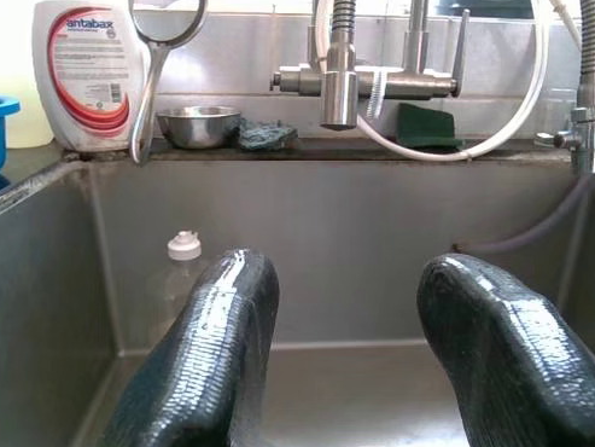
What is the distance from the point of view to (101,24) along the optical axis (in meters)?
0.440

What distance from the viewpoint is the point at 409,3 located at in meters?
0.491

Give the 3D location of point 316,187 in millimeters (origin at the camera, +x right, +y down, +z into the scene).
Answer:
(20, -35, 488)

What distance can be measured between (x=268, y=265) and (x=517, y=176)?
0.465m

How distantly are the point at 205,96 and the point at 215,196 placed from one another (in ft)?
0.351

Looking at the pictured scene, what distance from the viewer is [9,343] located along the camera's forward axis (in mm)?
328

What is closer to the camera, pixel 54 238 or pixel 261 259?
pixel 261 259

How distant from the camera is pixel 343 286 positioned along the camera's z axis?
528 millimetres

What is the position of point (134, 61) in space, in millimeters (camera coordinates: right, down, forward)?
(-149, -149, 459)

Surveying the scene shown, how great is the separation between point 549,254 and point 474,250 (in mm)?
88

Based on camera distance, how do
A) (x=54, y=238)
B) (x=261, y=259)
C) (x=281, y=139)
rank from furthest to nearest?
(x=281, y=139)
(x=54, y=238)
(x=261, y=259)

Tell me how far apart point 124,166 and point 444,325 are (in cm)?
43.4

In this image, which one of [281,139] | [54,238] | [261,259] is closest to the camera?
[261,259]

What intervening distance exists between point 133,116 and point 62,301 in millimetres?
179

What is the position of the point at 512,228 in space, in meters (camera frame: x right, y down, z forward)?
(0.233, 0.006, 0.515)

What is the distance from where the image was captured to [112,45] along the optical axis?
447 mm

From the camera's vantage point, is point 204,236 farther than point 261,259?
Yes

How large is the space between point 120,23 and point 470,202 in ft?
1.235

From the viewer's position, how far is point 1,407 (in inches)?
12.37

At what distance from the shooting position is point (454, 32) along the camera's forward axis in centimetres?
48.7

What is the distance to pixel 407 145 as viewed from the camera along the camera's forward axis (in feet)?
1.575

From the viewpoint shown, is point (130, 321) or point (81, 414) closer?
point (81, 414)

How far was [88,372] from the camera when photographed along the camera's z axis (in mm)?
454
